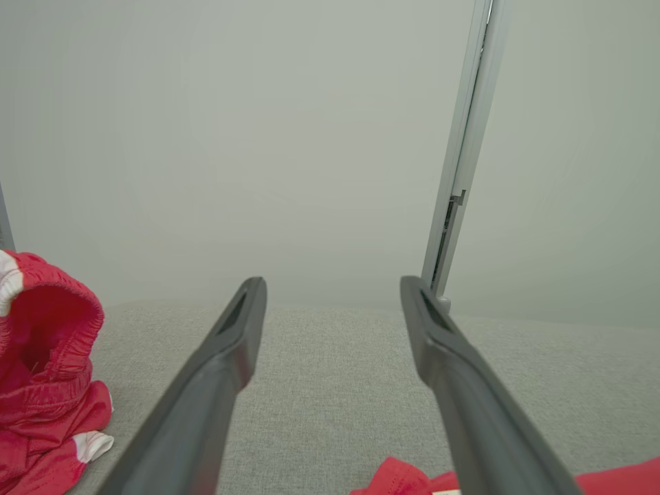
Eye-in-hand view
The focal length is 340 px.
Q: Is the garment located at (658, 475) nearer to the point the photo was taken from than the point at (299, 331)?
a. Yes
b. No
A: a
